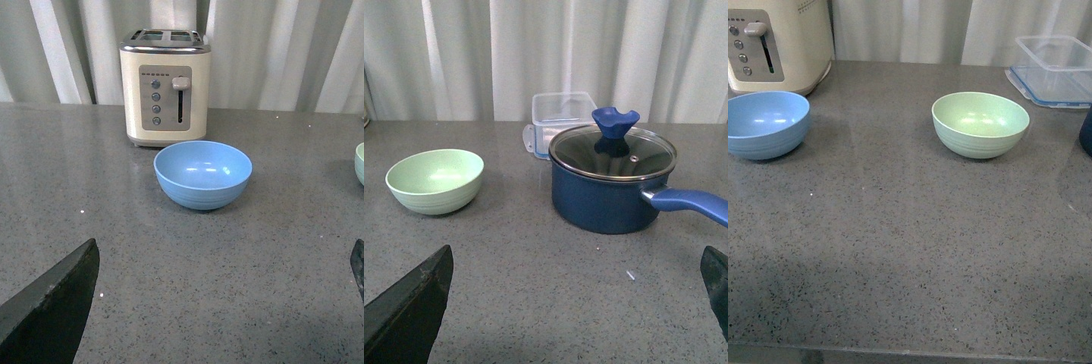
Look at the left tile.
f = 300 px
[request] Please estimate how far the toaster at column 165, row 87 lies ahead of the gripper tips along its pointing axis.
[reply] About 437 mm, forward only.
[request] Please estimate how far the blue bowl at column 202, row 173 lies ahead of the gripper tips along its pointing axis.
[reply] About 346 mm, forward only.
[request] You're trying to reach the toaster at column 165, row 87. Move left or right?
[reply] Easy: left.
